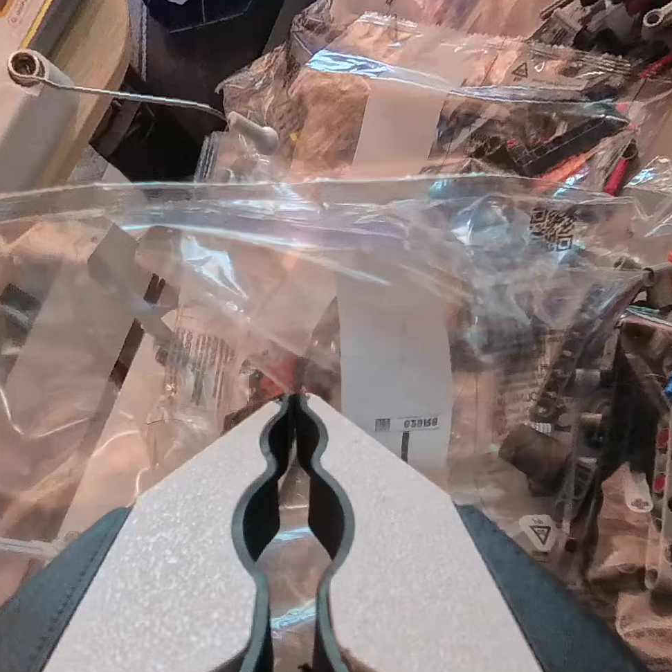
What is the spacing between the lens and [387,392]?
18.6cm

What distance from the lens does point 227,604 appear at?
7.0 cm

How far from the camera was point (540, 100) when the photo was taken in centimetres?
29.9

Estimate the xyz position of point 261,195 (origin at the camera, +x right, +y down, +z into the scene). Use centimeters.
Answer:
(-2.3, -4.0, 18.3)

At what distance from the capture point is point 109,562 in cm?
7.6

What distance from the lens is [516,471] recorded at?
0.205 metres

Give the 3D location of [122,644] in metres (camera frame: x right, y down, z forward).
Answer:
(-0.027, 0.039, 0.063)

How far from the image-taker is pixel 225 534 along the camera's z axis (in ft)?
0.274

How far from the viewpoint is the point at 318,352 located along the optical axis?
0.605ft

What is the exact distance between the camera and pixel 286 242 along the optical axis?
0.183 m

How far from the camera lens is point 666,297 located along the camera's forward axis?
21.4cm

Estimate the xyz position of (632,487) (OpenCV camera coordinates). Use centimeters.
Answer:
(10.0, 5.3, 19.0)
